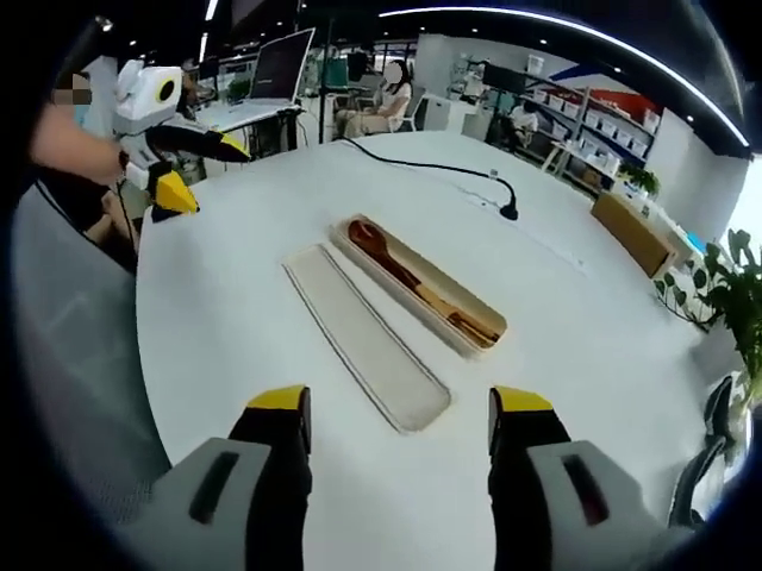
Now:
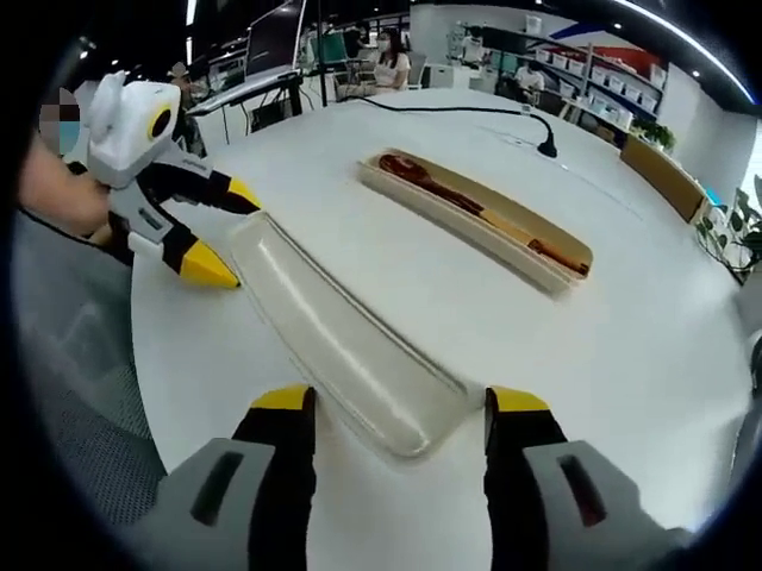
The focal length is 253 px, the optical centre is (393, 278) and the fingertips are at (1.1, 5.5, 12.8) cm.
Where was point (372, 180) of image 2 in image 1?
[340, 244]
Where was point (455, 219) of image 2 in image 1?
[396, 290]
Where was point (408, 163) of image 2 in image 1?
[372, 232]
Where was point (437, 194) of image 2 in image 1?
[385, 267]
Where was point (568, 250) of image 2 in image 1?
[485, 320]
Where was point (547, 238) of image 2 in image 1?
[469, 309]
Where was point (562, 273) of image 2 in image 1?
[471, 342]
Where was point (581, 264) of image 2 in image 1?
[494, 333]
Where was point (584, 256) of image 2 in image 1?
[498, 326]
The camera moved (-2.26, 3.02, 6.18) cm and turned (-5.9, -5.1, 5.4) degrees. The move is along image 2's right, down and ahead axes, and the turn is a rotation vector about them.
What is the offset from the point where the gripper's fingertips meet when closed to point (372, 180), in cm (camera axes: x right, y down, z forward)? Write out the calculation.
In image 1: (340, 244)
Lens distortion: too large to triangulate
Depth by eye ≈ 23.5 cm
Right of the camera ≈ -2.2 cm
Down from the camera ≈ -9.7 cm
Offset = (right, down, depth) − fingertips = (-2.2, -9.7, 23.5) − (1.1, 5.5, 12.8) = (-3.3, -15.2, 10.7) cm
Would closing now pinch that exact spot? no
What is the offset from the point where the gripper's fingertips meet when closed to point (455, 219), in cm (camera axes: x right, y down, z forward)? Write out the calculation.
In image 1: (396, 290)
Lens distortion: small
Corrected for the turn = (396, 290) rotated by (5.9, 5.1, -5.4) degrees = (418, 263)
Parallax in y = 263 − 219 = 44 px
Pixels from centre = 263 − 278 = -15 px
Depth = (focal length × move down − pixels from centre × move ahead) ÷ parallax = (253 × 3.02 − (-15) × 6.18) ÷ 44 = (764.06 − (-92.7)) ÷ 44 = 856.76 ÷ 44 = 19.5 cm
Right of the camera ≈ 4.9 cm
Down from the camera ≈ -4.7 cm
Offset = (right, down, depth) − fingertips = (4.9, -4.7, 19.5) − (1.1, 5.5, 12.8) = (3.8, -10.2, 6.7) cm
Would closing now pinch that exact spot? no
